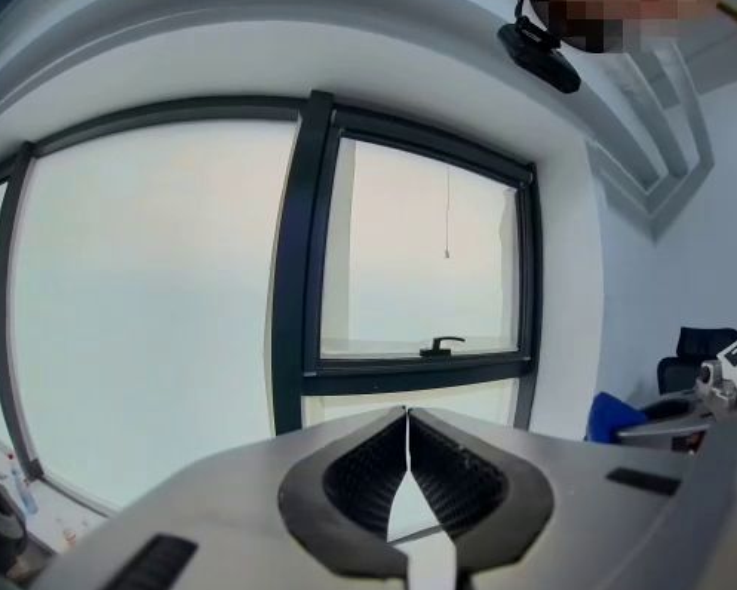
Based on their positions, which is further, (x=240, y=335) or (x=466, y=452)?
(x=240, y=335)

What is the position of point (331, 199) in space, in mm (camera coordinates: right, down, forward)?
(-124, -306, 693)

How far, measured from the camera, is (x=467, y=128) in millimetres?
665

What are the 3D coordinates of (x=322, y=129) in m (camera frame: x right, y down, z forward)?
(-0.153, -0.493, 0.588)

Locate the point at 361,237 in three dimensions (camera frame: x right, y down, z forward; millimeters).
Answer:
(-26, -184, 712)

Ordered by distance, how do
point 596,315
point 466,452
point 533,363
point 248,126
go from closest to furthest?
point 466,452
point 596,315
point 248,126
point 533,363

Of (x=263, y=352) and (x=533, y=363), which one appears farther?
(x=533, y=363)

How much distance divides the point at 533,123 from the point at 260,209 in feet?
3.16

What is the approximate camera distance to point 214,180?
2.021 feet

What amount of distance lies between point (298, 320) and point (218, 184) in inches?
20.07

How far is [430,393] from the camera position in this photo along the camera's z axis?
719 millimetres

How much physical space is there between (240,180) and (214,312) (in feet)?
1.34

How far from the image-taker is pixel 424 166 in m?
0.76

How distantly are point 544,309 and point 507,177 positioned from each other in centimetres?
56.9

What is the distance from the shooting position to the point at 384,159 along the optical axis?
0.73 m

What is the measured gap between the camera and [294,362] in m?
0.56

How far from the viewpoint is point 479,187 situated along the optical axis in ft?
2.63

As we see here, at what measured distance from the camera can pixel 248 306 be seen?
2.071 feet

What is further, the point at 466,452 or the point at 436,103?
the point at 436,103

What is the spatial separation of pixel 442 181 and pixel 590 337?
0.79m

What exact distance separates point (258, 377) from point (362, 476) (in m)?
0.68

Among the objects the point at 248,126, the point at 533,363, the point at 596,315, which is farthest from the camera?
the point at 533,363

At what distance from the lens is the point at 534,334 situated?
0.74 metres
